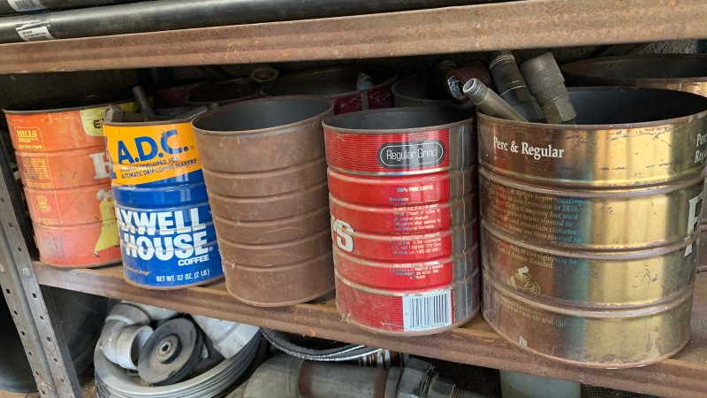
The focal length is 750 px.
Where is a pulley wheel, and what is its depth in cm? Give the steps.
Pixel: (171, 352)
Edges: (145, 380), (195, 325)
Span in the image = √((195 - 145)² + (380 - 325)²) = 74 px
Physical span ≈ 9.5 cm
Depth = focal length × physical span / span in the image = 750 × 9.5 / 74 = 96.3 cm
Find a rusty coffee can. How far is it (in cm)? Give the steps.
Pixel: (404, 218)
Edges: (397, 108), (413, 334)
Span in the image = √((413 - 397)² + (334 - 108)²) = 227 px
Physical span ≈ 18.0 cm
Depth = focal length × physical span / span in the image = 750 × 18.0 / 227 = 59.5 cm
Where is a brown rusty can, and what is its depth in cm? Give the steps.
Pixel: (269, 196)
Edges: (258, 99), (283, 304)
Span in the image = √((283 - 258)² + (304 - 99)²) = 207 px
Physical span ≈ 18.2 cm
Depth = focal length × physical span / span in the image = 750 × 18.2 / 207 = 65.9 cm
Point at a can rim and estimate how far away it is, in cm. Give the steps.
Pixel: (398, 130)
Edges: (322, 125), (472, 116)
Span in the image = √((472 - 322)² + (125 - 116)²) = 150 px
Physical span ≈ 12.0 cm
Depth = focal length × physical span / span in the image = 750 × 12.0 / 150 = 60.0 cm
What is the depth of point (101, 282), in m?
0.810
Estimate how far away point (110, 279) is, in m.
0.800
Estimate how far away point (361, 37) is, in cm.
55.5
